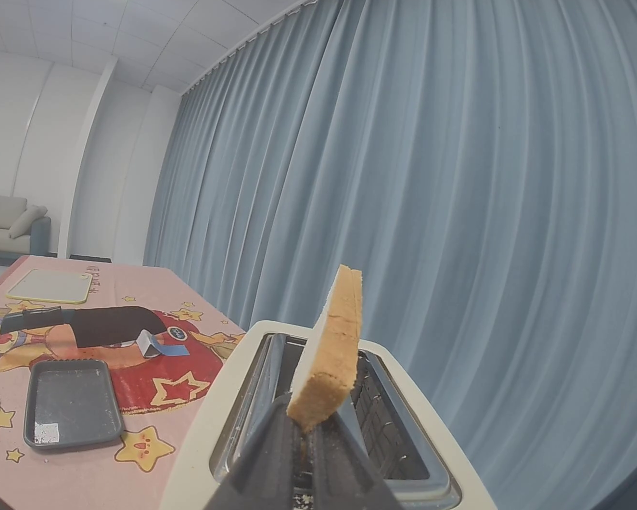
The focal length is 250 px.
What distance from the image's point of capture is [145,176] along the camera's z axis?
3.148m

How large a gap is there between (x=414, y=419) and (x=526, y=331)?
0.712 meters

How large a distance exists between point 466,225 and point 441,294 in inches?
8.95

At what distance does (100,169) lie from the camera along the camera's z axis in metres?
2.729

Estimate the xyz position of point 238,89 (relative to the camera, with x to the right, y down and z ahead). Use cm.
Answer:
(-68.3, -147.5, 192.4)

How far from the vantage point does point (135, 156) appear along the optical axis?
3.015m

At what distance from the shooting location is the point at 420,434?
0.102 metres

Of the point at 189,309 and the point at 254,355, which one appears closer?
the point at 254,355

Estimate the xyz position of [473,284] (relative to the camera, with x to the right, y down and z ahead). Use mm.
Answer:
(470, 85, 685)

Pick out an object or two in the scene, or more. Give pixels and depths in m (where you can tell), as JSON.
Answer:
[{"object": "bread", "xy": [328, 349]}, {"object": "toaster", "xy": [230, 442], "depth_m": 0.075}]

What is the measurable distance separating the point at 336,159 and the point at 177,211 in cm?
209.7

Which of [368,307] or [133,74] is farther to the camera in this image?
[133,74]

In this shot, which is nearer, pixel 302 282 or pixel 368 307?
pixel 368 307

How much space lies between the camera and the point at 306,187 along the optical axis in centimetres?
121.8

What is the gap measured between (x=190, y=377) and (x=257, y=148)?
4.951 ft

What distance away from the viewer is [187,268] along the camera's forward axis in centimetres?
206.3

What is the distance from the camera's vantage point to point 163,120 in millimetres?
3179

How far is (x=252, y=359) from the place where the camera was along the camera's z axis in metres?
0.148
